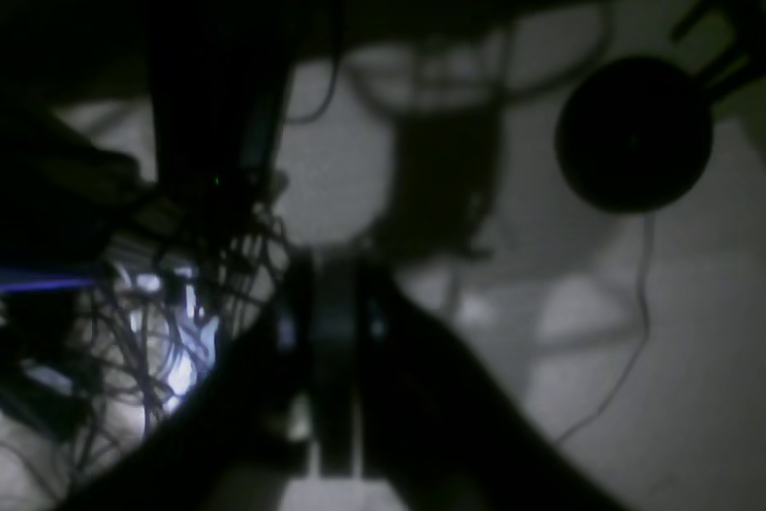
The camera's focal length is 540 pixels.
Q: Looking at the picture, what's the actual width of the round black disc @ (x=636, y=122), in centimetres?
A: 17.6
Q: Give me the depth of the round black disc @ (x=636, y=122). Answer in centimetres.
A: 61.1
